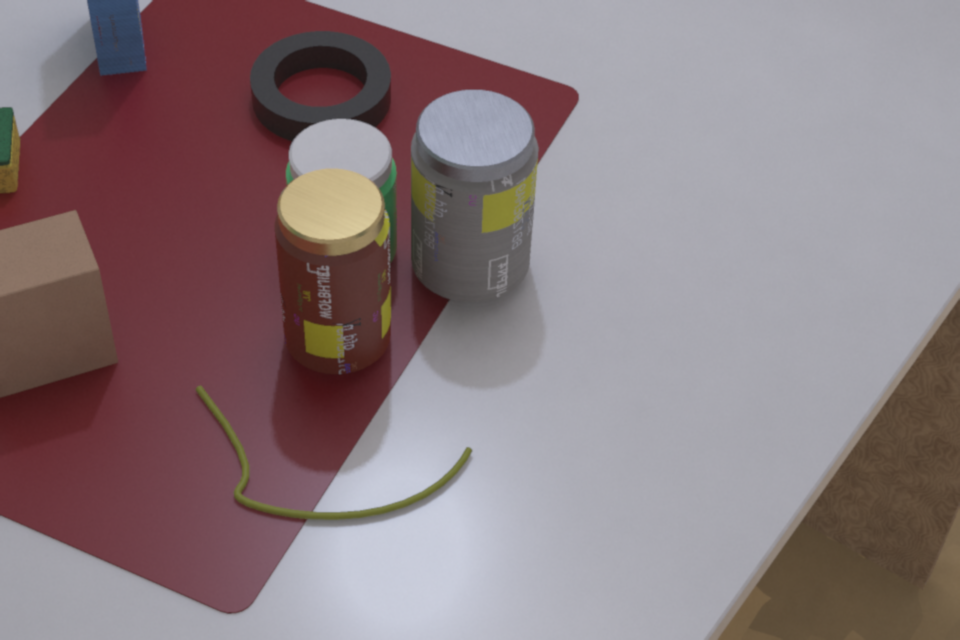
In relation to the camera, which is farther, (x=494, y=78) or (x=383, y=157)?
(x=494, y=78)

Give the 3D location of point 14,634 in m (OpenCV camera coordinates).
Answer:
(-0.290, 0.196, 1.040)

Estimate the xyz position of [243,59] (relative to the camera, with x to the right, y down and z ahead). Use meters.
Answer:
(-0.199, -0.219, 1.407)

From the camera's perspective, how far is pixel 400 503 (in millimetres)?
1106

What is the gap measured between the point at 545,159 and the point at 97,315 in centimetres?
39.1

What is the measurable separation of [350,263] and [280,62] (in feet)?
1.10

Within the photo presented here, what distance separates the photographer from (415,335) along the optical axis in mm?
1210

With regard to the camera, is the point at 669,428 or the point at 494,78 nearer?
the point at 669,428

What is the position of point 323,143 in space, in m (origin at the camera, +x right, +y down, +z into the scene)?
(-0.112, -0.126, 1.193)

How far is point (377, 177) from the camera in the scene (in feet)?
3.85

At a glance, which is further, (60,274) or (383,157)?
(383,157)

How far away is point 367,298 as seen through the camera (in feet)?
3.71

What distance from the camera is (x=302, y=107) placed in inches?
52.48

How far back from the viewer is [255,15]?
1446mm

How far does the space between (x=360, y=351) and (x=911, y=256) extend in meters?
0.43

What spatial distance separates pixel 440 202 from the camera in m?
1.16

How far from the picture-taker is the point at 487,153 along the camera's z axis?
1138 millimetres

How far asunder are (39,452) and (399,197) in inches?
13.60

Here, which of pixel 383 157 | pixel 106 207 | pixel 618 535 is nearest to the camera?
pixel 618 535

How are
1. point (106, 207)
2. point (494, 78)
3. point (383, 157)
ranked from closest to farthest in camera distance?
point (383, 157)
point (106, 207)
point (494, 78)

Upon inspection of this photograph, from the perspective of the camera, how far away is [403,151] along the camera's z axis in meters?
1.34

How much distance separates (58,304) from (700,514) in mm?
452

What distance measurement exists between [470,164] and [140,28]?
381mm
